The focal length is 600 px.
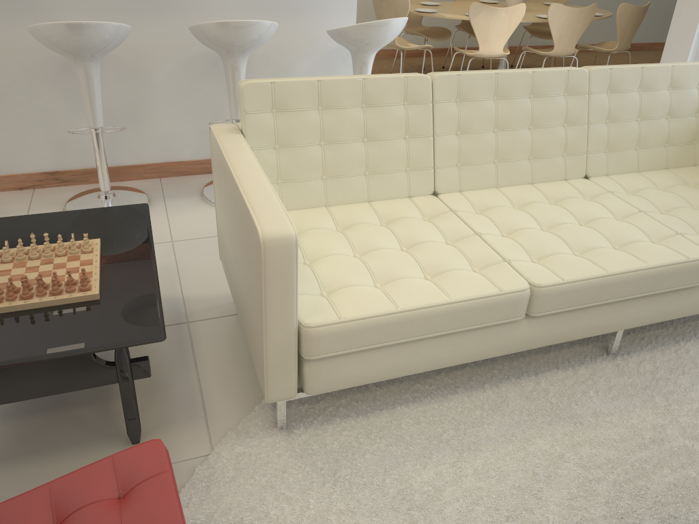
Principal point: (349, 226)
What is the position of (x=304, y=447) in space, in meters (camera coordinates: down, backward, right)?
(0.69, -1.88, -0.14)

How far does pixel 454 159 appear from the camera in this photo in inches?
101

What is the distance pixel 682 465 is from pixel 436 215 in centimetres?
118

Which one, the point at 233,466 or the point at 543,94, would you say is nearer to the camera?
the point at 233,466

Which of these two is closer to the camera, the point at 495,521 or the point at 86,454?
the point at 495,521

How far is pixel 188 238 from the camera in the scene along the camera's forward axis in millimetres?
3051

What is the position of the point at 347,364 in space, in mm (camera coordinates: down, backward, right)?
(422, -1850, -7)

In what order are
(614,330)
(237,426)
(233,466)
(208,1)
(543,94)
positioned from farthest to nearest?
(208,1) > (543,94) > (614,330) > (237,426) > (233,466)

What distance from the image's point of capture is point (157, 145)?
363 cm

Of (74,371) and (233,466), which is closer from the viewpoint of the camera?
(74,371)

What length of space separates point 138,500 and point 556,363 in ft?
5.28

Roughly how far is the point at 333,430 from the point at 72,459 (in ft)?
2.60

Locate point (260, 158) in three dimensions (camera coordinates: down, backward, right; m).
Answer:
(-0.26, -2.29, -0.34)

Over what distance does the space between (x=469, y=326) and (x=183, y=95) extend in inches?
93.4

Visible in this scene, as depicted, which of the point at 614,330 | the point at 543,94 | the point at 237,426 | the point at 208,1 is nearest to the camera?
the point at 237,426

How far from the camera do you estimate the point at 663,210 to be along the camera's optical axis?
258 centimetres

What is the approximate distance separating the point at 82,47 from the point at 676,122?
2837mm

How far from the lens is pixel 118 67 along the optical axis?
3.36 metres

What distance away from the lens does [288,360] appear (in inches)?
69.8

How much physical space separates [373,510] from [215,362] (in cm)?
83

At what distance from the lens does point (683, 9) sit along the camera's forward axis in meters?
4.67

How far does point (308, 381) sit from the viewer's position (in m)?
1.83

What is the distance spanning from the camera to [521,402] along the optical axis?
210cm
